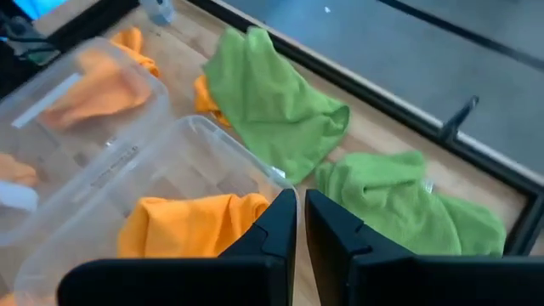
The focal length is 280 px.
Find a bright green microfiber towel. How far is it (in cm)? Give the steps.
Pixel: (287, 120)
Endpoints: (216, 51), (326, 154)
Apparent size = √((326 − 216)² + (154 − 51)²) = 151 px
Real size ≈ 24.8 cm
Depth = focal length × real size ÷ apparent size = 280 × 24.8 ÷ 151 = 46.0 cm
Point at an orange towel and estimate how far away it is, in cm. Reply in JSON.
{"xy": [174, 229], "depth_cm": 32.7}
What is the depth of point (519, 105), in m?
1.404
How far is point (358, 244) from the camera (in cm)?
6.4
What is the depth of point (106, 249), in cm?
42.3
